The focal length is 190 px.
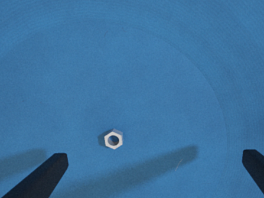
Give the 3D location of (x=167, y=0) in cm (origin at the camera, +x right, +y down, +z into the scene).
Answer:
(1.8, -4.7, 9.2)

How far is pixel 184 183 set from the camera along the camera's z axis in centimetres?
12.1

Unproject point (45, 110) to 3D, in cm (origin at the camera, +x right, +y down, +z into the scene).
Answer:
(-4.9, 0.7, 11.7)

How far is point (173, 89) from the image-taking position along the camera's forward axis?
0.107m

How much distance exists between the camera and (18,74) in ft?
0.372

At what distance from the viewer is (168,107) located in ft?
0.361

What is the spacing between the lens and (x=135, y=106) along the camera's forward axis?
112mm

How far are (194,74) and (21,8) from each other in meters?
0.093

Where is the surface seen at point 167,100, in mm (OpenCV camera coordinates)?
(20, 1, 109)

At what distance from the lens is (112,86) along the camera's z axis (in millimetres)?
110

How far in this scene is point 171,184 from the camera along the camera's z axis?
12.3 cm

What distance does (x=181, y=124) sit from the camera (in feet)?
0.367

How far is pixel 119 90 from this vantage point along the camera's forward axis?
0.110 meters
